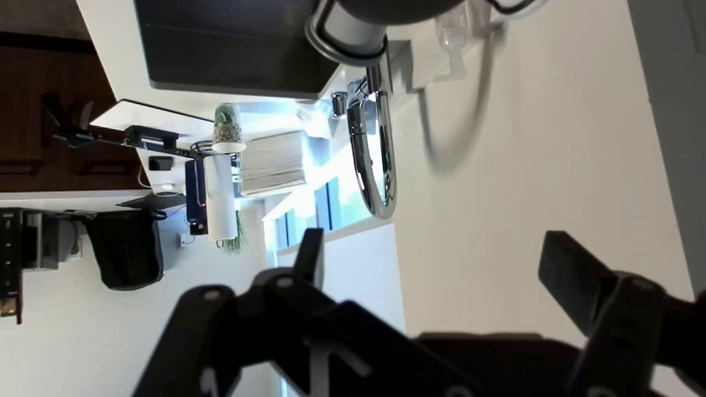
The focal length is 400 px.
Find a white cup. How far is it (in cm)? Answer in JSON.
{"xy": [229, 142], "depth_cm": 101.9}
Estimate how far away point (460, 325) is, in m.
0.742
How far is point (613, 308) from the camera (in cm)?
9.6
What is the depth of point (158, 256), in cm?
226.8
